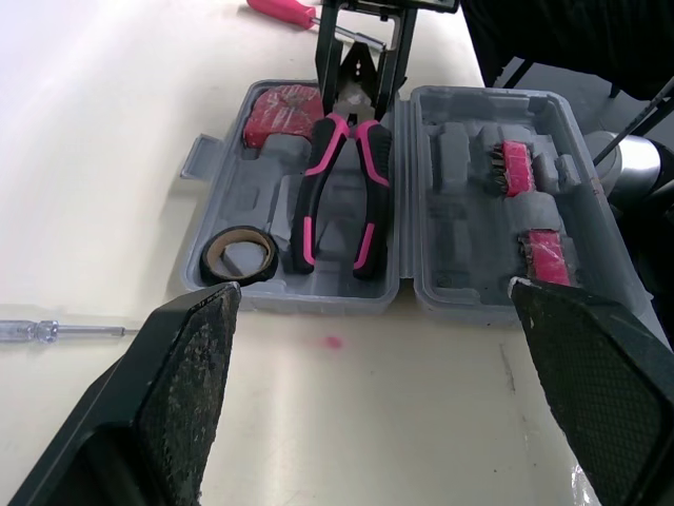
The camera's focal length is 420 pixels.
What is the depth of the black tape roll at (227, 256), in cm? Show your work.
Physical size ≈ 4.1 cm
Edge pixels: (201, 256), (277, 256)
Size in pixels = 277 − 201 = 76 px
Depth = focal length × physical size / size in pixels = 420 × 4.1 / 76 = 22.7 cm
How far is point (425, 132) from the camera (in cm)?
29.0
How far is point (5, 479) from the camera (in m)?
0.175
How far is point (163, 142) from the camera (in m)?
0.299
